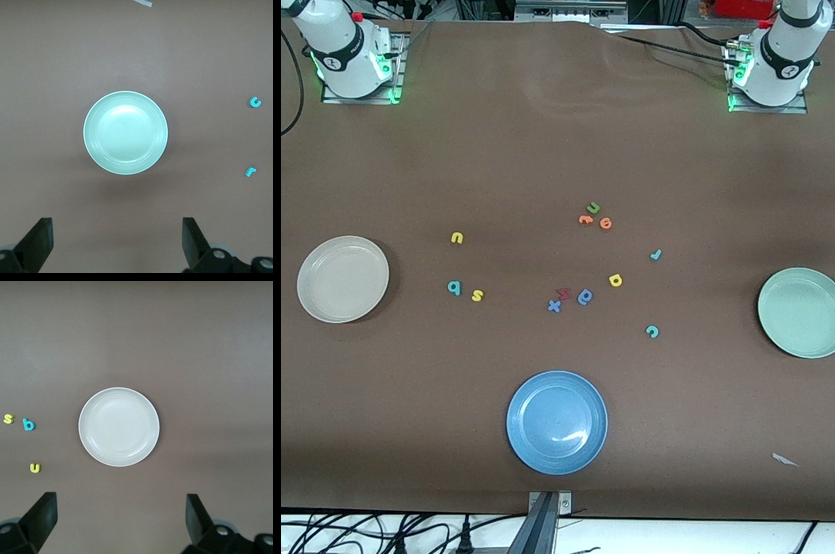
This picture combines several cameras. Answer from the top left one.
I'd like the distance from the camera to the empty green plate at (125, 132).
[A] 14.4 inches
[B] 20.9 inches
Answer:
[B] 20.9 inches
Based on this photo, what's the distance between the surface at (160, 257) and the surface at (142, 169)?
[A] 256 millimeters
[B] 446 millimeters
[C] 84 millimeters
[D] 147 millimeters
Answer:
[A] 256 millimeters
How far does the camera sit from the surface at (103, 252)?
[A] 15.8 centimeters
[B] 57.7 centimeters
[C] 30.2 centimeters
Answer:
[B] 57.7 centimeters
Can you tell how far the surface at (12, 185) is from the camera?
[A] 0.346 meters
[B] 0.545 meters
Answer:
[B] 0.545 meters
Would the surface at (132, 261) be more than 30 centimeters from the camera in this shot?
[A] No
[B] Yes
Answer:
[B] Yes
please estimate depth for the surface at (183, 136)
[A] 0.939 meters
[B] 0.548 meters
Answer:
[B] 0.548 meters
